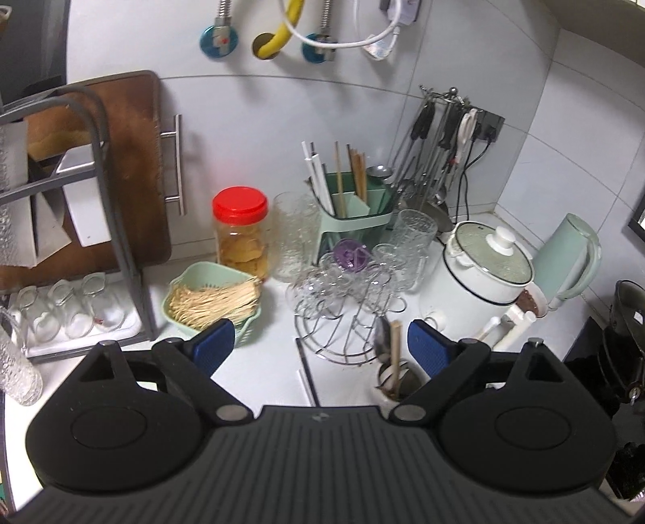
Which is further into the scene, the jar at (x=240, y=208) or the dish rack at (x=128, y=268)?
the jar
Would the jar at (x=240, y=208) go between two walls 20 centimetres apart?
yes
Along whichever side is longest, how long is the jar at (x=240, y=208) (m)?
0.141 metres
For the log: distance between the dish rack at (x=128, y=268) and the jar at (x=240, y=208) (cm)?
19.3 centimetres
